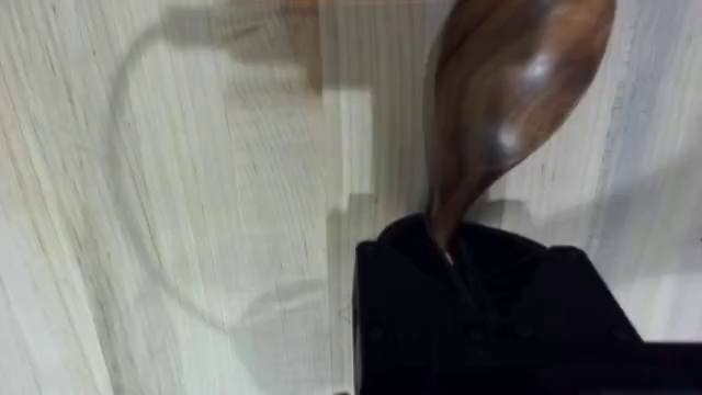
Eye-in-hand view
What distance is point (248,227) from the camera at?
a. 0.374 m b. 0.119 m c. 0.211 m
c.

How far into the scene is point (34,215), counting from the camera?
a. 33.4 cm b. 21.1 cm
b.

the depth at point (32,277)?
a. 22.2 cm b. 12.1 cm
a.

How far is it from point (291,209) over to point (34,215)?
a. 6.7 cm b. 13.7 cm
b.

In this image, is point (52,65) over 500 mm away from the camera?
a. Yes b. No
b.

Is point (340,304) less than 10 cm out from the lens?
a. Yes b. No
b.

